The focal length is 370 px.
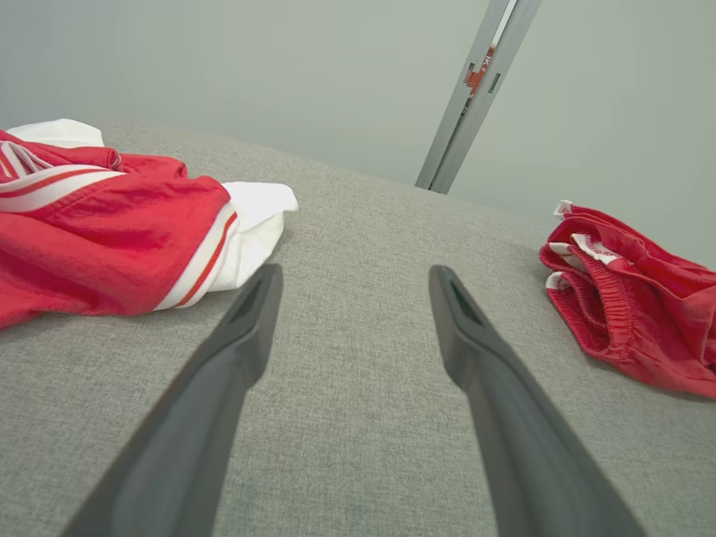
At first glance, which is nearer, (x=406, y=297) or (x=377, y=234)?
(x=406, y=297)

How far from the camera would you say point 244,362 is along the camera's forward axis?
79 mm

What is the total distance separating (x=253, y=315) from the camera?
3.36 inches

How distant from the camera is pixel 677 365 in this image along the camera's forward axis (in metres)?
0.267

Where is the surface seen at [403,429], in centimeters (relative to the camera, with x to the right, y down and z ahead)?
(2.4, 8.6, 19.8)

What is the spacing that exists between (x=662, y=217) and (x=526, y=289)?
75.2 cm

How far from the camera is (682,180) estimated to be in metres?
0.777

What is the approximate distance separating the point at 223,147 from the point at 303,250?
20.5 centimetres

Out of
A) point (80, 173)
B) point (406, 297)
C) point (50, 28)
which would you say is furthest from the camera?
point (50, 28)

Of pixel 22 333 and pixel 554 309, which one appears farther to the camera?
pixel 554 309

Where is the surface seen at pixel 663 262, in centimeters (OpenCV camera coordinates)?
(22.0, -0.4, 26.5)

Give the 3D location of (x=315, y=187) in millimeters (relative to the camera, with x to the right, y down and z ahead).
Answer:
(-43, -85, 375)

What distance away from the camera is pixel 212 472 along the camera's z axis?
0.211ft

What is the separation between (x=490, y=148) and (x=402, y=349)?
63.8 cm

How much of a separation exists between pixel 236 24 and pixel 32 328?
2.075 feet

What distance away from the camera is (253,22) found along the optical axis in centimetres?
60.8

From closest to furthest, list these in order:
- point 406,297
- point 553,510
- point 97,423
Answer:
point 553,510
point 97,423
point 406,297

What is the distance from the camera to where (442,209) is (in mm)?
430

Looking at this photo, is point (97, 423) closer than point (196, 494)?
No

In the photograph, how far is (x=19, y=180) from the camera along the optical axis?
169 mm

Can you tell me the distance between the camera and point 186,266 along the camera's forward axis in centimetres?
18.9

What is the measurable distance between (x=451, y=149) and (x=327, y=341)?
63.9 cm

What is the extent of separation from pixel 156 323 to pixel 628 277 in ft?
1.036
